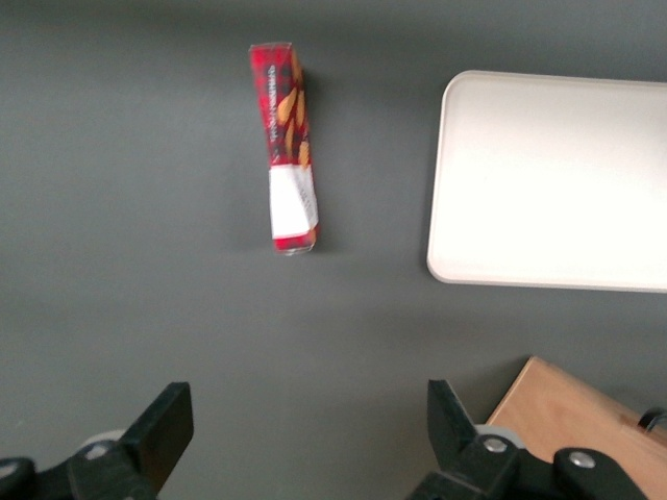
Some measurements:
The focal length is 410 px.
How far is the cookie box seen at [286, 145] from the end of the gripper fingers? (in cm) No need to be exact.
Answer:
Looks like 32 cm.
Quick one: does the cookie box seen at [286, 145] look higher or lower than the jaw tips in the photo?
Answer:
In the photo, the cookie box seen at [286, 145] appears higher than the jaw tips.
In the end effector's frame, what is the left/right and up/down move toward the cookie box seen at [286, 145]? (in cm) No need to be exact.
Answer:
It's 4 cm left and 12 cm up in the gripper's frame.
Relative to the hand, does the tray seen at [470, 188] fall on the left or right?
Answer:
Going by the photo, right.
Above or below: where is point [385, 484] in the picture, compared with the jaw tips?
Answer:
In the picture, point [385, 484] is below the jaw tips.
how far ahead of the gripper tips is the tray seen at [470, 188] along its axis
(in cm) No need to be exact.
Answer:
The tray seen at [470, 188]: 38 cm.
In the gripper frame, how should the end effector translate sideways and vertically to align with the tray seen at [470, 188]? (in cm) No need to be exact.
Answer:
The in-plane displacement from the gripper axis to the tray seen at [470, 188] amounts to 19 cm right and 8 cm up.
